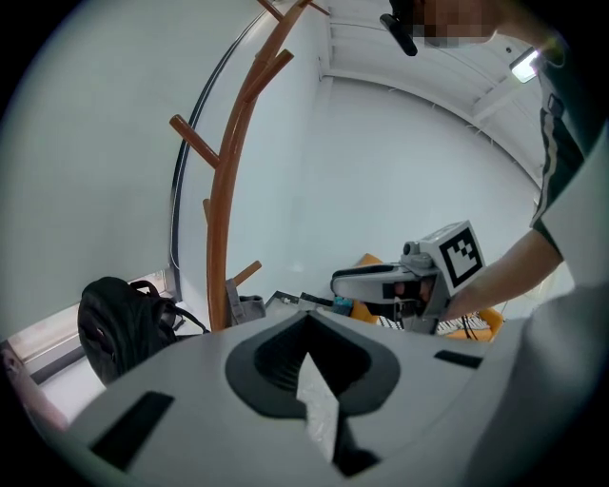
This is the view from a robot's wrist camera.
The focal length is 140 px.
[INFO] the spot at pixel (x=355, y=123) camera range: 45.1 in
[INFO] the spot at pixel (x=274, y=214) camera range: 40.0 in
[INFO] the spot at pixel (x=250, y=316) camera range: 10.4 in
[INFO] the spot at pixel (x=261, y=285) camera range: 42.4 in
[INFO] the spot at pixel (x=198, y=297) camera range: 23.1 in
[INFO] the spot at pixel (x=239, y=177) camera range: 21.4 in
